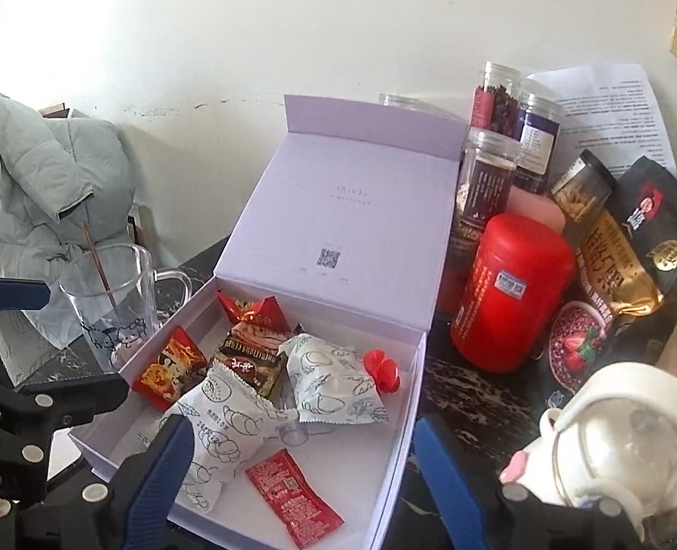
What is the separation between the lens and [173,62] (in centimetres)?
62.8

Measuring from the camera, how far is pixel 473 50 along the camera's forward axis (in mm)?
420

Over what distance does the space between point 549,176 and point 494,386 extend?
0.882 feet

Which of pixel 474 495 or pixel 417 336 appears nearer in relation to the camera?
pixel 474 495

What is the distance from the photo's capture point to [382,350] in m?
0.347

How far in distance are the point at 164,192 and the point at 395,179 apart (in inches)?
25.44

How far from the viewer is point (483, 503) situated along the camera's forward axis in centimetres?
7.0

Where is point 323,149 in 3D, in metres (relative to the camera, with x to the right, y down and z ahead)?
(-0.017, -0.158, 0.436)

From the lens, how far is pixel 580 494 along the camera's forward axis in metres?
0.116

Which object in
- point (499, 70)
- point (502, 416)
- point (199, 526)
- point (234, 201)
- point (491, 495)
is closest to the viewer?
point (491, 495)

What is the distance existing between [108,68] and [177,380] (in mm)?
908

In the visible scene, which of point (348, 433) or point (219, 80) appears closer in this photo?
point (348, 433)

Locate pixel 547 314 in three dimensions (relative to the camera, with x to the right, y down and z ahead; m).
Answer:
(0.214, 0.033, 0.323)

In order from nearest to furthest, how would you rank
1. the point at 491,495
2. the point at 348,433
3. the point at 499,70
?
the point at 491,495
the point at 348,433
the point at 499,70

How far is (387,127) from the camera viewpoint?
1.362ft

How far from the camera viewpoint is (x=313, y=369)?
0.270 metres

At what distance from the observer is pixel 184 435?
98 millimetres

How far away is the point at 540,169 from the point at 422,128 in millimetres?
150

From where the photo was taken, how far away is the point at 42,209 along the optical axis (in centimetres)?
57.7

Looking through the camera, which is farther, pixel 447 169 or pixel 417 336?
pixel 447 169

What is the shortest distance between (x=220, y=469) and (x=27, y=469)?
0.176 metres

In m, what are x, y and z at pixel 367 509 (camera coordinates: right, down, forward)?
(0.026, 0.172, 0.228)

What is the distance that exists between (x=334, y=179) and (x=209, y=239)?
0.511 m
